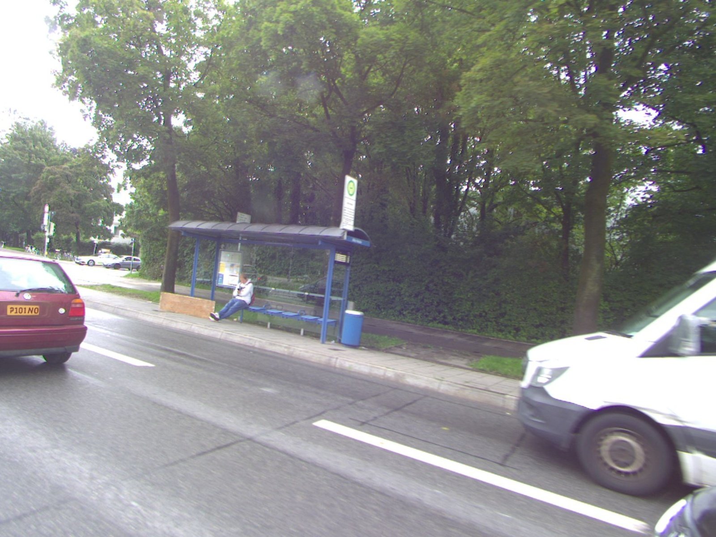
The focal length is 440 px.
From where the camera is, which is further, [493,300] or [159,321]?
[493,300]

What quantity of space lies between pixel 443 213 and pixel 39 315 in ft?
53.2

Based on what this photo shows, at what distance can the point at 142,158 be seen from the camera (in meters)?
15.8

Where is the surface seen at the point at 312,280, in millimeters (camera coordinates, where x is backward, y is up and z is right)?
(-19514, -506, -2019)

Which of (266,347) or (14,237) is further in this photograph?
(14,237)

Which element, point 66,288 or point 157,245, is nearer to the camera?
point 66,288

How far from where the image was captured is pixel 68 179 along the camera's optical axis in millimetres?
53017

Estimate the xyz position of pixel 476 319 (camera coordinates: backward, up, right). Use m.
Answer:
(-16.26, -1.79, 4.27)

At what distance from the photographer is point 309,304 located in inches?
748

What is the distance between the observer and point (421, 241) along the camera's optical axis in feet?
62.1

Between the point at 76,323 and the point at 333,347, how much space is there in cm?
551

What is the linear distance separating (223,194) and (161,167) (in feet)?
14.6

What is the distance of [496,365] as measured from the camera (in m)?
9.91

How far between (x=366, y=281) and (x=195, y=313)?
7921mm

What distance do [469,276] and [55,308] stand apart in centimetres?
1401

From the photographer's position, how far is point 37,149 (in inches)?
2015

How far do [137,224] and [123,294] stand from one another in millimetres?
9322

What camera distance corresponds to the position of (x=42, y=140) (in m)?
53.8

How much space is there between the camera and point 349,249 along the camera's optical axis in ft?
36.0

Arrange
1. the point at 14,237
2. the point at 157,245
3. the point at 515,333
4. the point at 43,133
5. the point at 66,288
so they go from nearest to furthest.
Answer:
the point at 66,288, the point at 515,333, the point at 157,245, the point at 43,133, the point at 14,237

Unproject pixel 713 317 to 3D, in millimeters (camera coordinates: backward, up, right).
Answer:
(-3949, -403, 3023)

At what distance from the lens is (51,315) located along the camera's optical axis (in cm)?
475

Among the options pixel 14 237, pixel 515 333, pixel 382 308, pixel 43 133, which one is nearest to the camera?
pixel 515 333
